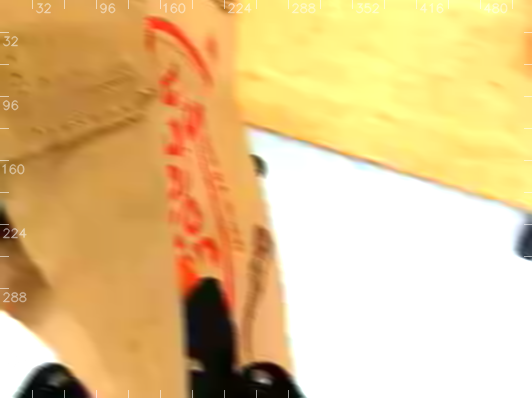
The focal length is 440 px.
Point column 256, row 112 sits 460 millimeters from the camera.
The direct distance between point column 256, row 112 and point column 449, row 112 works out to 188 millimeters.
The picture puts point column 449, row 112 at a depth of 487 millimeters.
